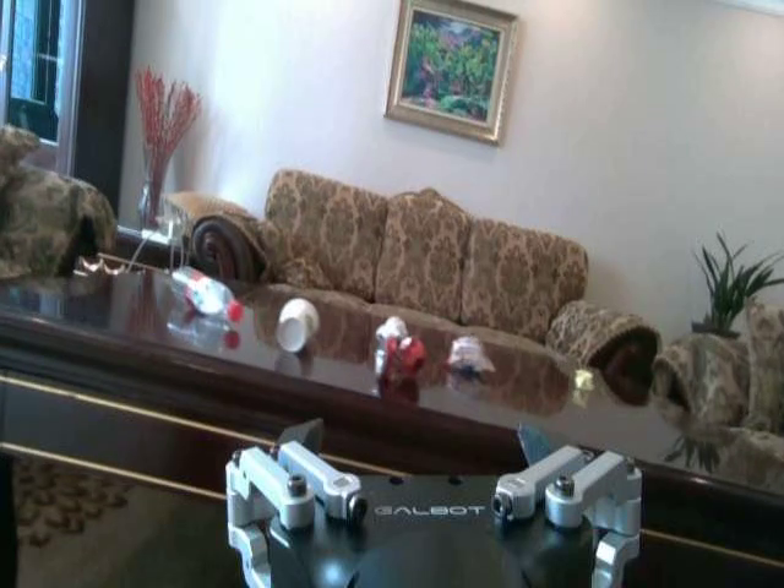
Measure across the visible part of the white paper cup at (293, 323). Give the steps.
Physical size: about 7.9 cm
Opposite edges: (278, 316), (314, 334)
Apparent size = sqrt((314 - 278)^2 + (334 - 316)^2) = 40 px
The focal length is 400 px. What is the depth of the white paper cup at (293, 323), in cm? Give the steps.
Depth = focal length * physical size / apparent size = 400 * 7.9 / 40 = 79.0 cm
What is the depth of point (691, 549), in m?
0.753
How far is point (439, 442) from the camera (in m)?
0.726
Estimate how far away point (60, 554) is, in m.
1.033
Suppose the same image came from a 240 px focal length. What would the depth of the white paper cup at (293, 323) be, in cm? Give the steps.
Depth = focal length * physical size / apparent size = 240 * 7.9 / 40 = 47.4 cm
